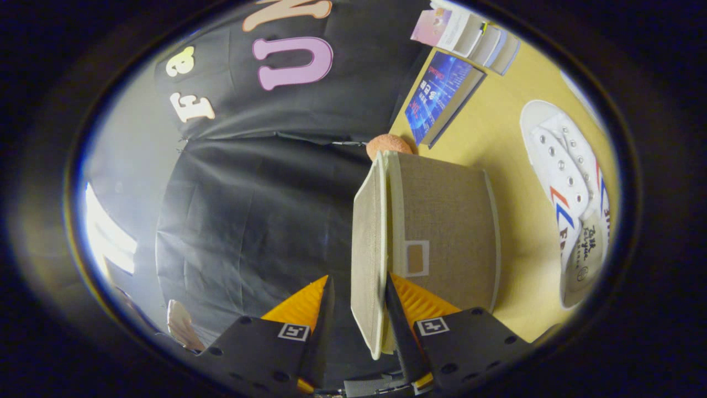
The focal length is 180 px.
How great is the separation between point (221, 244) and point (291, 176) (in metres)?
0.543

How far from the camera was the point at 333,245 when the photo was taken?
739mm

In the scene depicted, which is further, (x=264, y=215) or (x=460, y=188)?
(x=264, y=215)

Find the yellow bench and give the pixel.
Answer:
[514, 155]

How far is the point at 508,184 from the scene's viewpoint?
19.2 centimetres

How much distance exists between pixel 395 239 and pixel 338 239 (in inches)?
24.22

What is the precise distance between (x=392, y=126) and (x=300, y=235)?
0.686 m

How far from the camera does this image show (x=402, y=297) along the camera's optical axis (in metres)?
0.103

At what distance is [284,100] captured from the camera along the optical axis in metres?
0.644

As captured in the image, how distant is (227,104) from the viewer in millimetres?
591

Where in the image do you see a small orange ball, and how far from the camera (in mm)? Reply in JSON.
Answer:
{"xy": [388, 144], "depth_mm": 500}

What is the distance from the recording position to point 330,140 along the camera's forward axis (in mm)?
914

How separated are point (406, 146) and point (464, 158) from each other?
219 mm

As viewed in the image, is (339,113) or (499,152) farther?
(339,113)

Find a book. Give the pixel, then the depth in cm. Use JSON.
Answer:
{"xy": [442, 94], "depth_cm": 27.8}

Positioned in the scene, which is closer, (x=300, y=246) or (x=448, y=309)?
(x=448, y=309)

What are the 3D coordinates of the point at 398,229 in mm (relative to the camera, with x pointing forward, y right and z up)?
(159, 37, -24)

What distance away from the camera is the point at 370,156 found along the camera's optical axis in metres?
0.589

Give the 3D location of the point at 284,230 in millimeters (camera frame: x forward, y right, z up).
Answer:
(747, -325, -122)

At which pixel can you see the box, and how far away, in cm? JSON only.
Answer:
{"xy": [447, 231], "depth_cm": 17.1}

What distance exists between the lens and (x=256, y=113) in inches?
27.63
